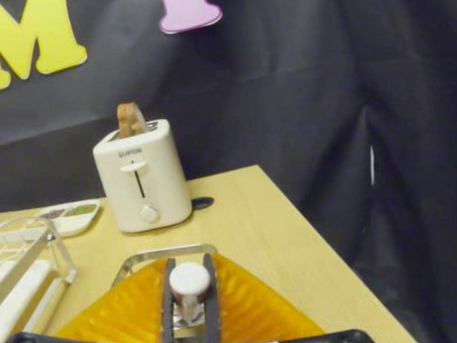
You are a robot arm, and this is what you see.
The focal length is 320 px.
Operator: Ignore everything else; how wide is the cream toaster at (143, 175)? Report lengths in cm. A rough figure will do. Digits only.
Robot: 12
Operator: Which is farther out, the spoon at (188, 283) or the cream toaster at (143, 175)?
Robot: cream toaster
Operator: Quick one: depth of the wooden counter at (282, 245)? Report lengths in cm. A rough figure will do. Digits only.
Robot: 33
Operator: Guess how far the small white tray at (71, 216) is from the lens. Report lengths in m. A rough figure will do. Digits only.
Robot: 0.56
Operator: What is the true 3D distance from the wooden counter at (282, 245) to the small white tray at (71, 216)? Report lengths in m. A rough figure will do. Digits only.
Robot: 0.40
